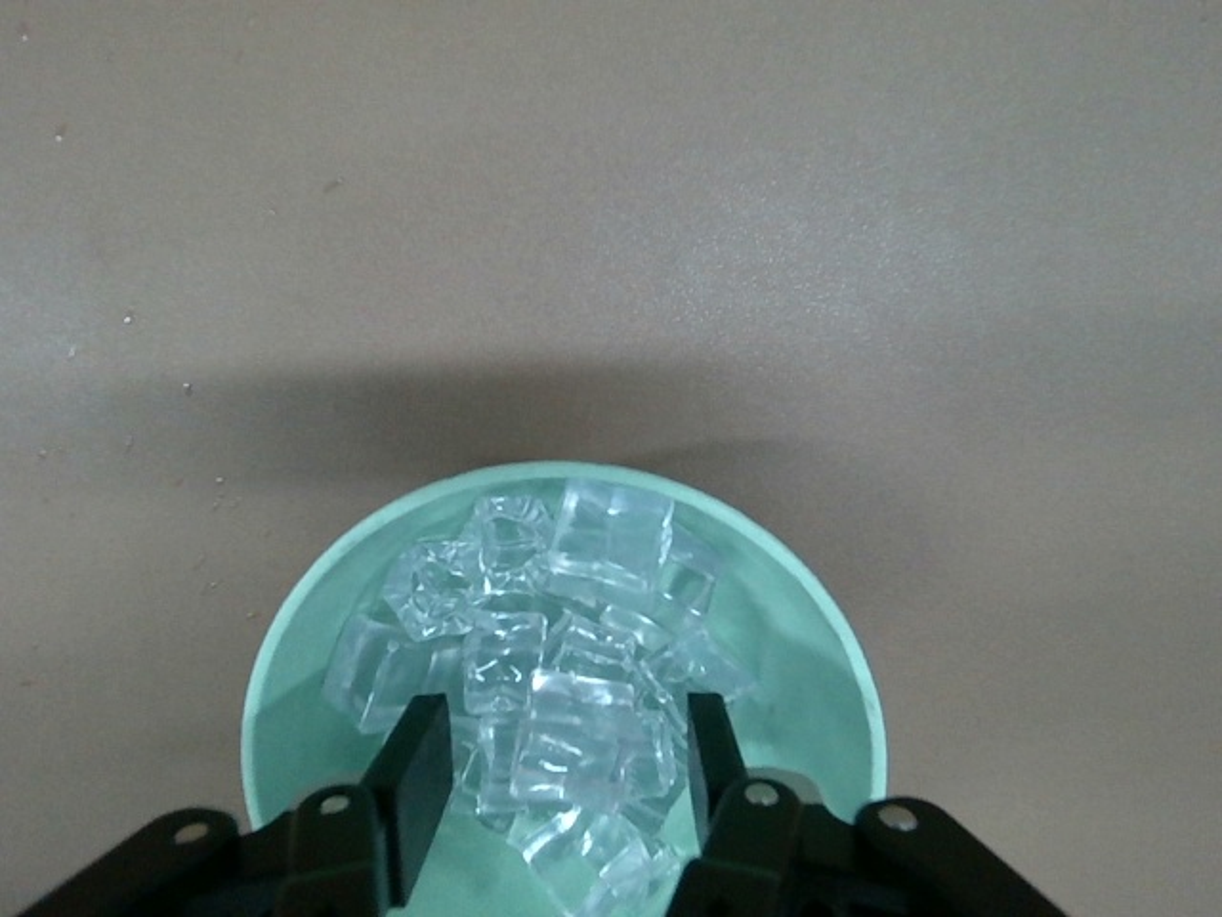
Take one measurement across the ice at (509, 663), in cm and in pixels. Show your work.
Actual size ≈ 1.9 cm
Opposite edges: (464, 663), (539, 663)
Apparent size = 539 − 464 = 75 px
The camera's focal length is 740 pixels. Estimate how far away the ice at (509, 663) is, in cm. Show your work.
Distance from the camera = focal length × actual size / apparent size = 740 × 1.9 / 75 = 18.7 cm
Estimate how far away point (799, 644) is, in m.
0.169
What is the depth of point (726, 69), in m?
0.183
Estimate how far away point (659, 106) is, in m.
0.185
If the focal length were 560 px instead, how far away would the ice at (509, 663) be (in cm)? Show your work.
Distance from the camera = focal length × actual size / apparent size = 560 × 1.9 / 75 = 14.2 cm
